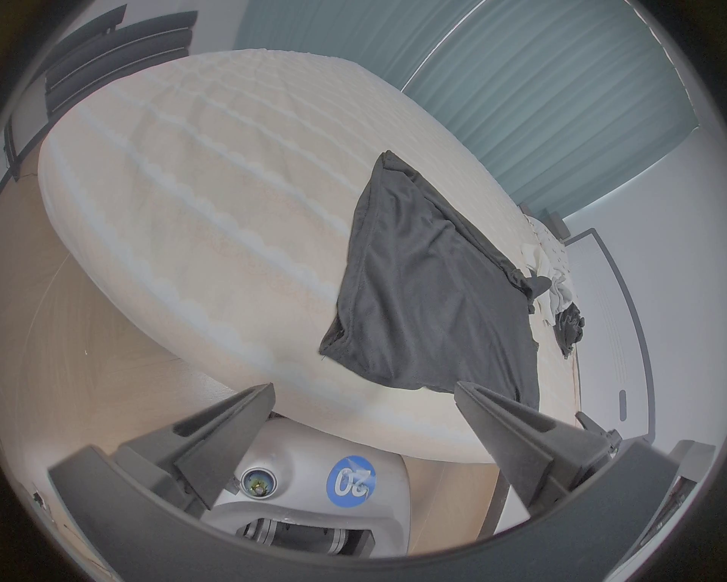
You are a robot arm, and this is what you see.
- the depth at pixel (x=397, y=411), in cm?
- About 16.4 centimetres.
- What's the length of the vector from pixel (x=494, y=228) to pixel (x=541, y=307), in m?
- About 0.316 metres.
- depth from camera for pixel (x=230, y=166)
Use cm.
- About 16.4 centimetres.
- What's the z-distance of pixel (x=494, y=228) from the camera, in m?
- About 0.508 metres.
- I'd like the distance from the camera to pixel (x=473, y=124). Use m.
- About 1.027 metres.
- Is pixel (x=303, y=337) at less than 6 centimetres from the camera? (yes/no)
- No.
